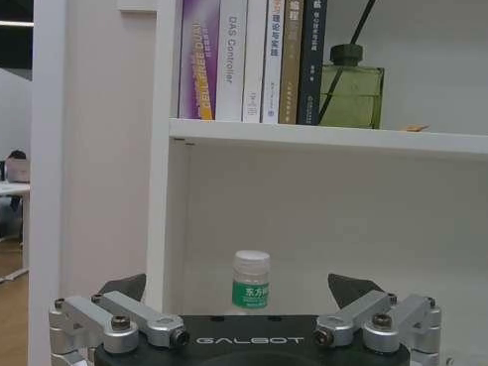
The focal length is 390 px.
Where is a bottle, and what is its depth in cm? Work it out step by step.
Pixel: (250, 285)
Endpoints: (233, 281), (268, 283)
Apparent size = √((268 - 233)² + (283 - 281)²) = 35 px
Actual size ≈ 3.8 cm
Distance = focal length × actual size / apparent size = 390 × 3.8 / 35 = 42.3 cm
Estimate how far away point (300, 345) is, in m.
0.148
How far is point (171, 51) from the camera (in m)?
0.387
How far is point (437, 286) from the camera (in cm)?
64.6
